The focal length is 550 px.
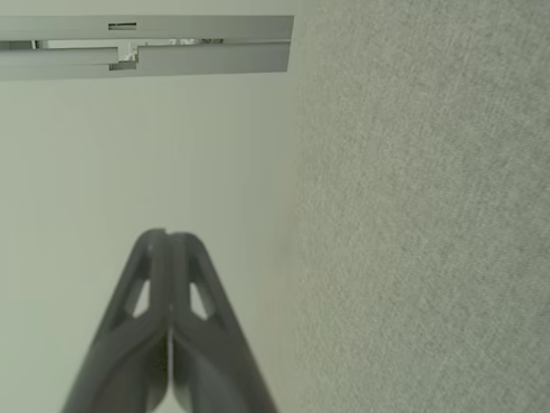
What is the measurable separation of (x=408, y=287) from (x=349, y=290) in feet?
0.21

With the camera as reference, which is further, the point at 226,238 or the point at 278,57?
the point at 226,238

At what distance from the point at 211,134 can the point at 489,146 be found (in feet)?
1.95

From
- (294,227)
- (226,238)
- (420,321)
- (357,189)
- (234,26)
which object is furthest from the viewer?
(226,238)

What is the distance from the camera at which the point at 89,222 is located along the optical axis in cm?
79.9

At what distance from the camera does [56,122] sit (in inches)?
27.80

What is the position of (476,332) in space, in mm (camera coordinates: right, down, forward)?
(72, 46, 223)

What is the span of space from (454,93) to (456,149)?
2.2 centimetres

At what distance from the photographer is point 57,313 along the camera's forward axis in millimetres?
878

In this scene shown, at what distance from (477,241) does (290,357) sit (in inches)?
9.51

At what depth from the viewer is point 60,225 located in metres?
0.78

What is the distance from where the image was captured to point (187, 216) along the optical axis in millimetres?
847

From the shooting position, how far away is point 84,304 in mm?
887

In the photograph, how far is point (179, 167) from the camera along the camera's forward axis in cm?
79.5

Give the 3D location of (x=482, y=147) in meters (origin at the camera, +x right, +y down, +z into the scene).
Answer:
(0.072, -0.021, 0.217)

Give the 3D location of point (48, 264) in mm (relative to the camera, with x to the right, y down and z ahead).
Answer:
(-352, 92, 815)

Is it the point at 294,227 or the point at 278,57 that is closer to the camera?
the point at 294,227

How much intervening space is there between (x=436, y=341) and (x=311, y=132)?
0.17 metres

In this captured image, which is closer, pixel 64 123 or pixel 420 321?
pixel 420 321

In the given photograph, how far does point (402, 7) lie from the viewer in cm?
26.5

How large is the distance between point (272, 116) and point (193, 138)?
112 millimetres

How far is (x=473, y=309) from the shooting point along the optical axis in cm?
22.4

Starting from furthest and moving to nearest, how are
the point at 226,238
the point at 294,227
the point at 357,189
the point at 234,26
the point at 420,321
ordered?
the point at 226,238
the point at 234,26
the point at 294,227
the point at 357,189
the point at 420,321
